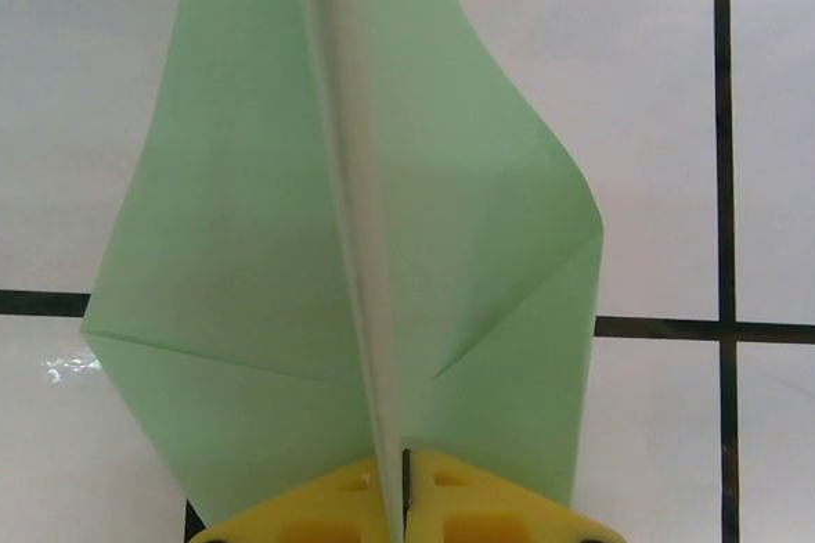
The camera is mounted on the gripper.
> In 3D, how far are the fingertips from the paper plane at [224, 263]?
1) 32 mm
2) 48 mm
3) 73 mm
2
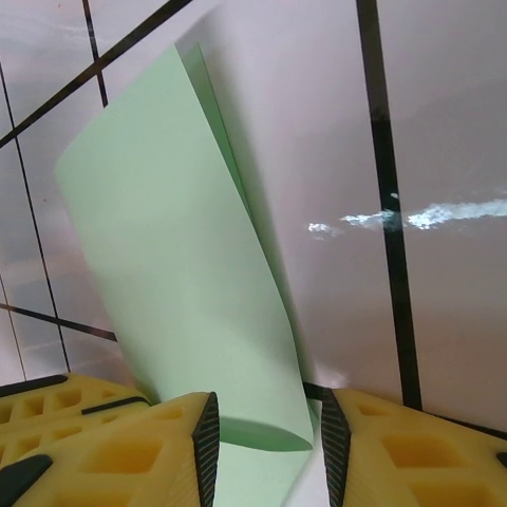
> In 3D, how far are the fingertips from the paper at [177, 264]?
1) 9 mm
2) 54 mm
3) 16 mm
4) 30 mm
2
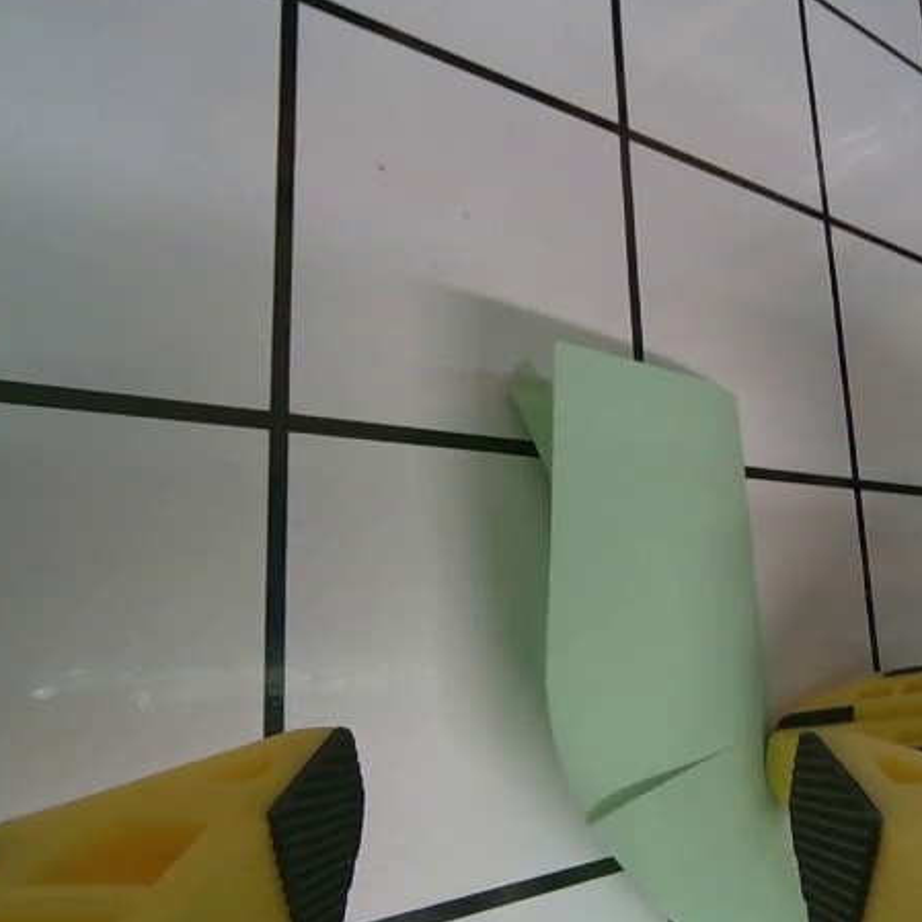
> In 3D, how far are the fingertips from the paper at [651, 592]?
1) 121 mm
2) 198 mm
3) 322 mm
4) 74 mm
1
